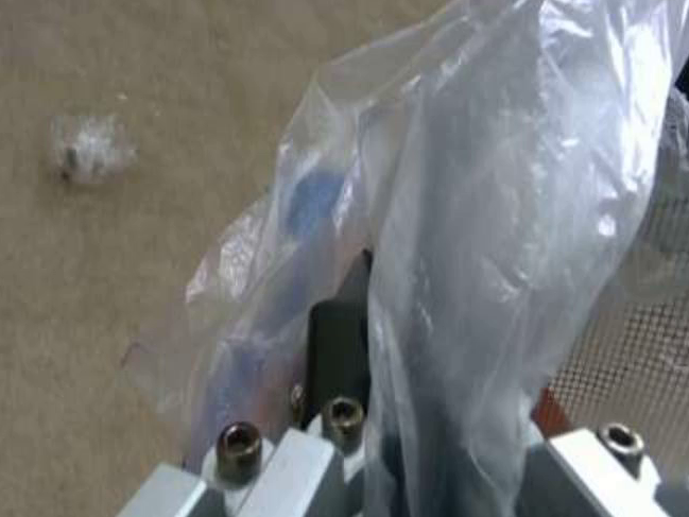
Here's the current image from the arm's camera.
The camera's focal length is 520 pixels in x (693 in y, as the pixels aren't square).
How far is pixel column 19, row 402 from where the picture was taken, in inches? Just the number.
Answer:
20.0
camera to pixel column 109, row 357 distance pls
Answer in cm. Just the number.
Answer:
58.0
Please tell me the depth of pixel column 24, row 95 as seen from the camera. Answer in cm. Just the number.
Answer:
71.7
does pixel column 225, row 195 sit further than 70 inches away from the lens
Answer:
no
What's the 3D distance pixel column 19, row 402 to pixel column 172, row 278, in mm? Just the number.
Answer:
215
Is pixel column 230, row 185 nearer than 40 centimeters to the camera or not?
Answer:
no
